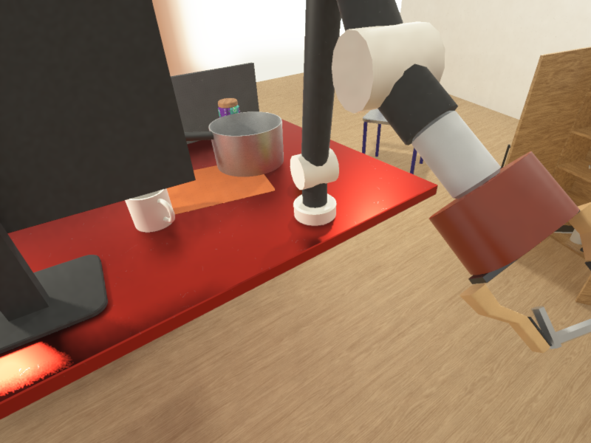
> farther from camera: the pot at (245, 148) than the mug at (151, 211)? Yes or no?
yes
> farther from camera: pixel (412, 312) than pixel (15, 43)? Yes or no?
yes
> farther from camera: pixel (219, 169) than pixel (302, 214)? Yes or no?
yes
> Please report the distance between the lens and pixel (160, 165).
That's 56.2 centimeters.
